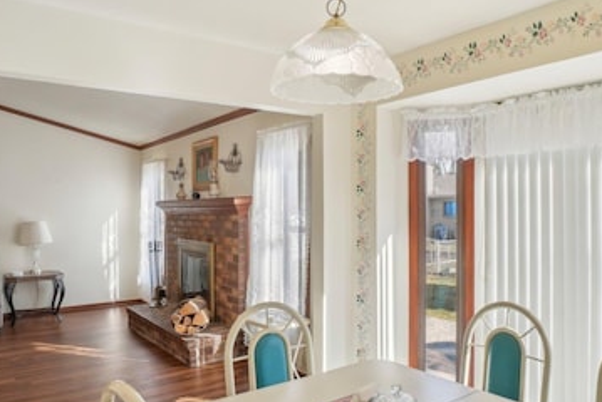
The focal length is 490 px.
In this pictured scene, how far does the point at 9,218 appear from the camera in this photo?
272 inches

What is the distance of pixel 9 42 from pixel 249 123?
2.83 metres

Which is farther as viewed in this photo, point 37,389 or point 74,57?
point 37,389

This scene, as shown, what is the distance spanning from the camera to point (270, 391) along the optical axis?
6.39ft

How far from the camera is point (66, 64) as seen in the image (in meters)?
2.50

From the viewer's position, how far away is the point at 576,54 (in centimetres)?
215

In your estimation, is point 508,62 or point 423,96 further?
point 423,96

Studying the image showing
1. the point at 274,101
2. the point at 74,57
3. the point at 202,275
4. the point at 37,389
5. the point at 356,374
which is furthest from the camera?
the point at 202,275

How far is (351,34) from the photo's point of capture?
1.41 m

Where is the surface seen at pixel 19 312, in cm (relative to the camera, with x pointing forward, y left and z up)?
(683, 374, -150)

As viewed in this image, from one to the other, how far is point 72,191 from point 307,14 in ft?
19.5

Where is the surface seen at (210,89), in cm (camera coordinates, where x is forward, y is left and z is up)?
(294, 52, 65)

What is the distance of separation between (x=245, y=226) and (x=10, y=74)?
284 centimetres

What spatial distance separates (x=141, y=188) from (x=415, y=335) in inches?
225

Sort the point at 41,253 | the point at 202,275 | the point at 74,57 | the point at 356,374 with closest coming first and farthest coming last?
the point at 356,374 → the point at 74,57 → the point at 202,275 → the point at 41,253

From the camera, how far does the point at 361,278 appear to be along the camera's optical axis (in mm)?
3389

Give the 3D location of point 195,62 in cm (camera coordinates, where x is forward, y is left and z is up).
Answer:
(289, 59, 79)

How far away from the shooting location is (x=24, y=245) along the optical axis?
693 cm

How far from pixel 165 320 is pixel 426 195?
3284mm

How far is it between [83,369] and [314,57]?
4.19 m

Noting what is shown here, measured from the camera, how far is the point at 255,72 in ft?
10.2

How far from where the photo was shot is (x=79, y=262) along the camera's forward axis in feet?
24.2

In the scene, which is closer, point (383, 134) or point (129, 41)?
point (129, 41)
